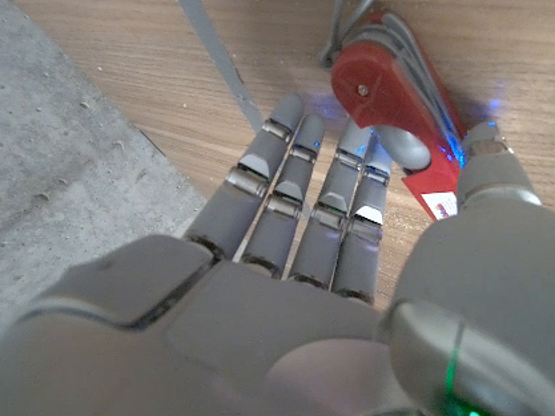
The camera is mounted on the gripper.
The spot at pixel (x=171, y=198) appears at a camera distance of 460 millimeters.
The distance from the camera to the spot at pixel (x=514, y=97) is 106 millimeters.
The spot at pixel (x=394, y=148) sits 125 millimeters from the camera.
